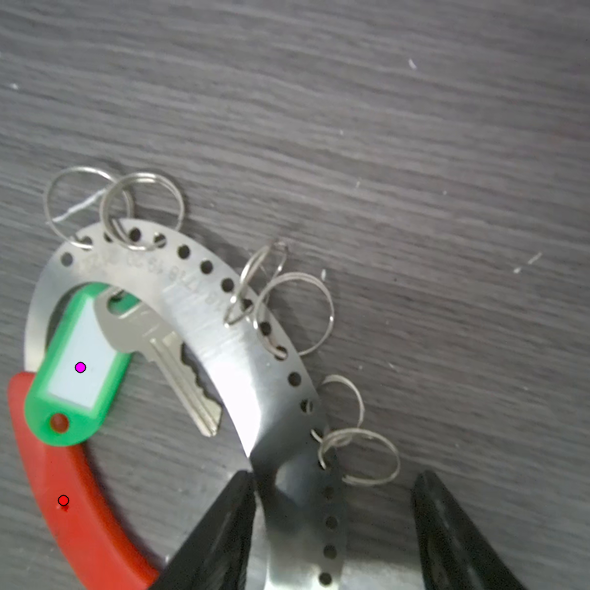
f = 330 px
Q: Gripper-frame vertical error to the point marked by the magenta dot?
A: Up 2.4 cm.
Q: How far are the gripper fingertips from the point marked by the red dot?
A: 8.5 cm.
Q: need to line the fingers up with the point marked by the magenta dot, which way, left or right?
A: Left.
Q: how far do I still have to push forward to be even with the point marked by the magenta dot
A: 2.1 cm.
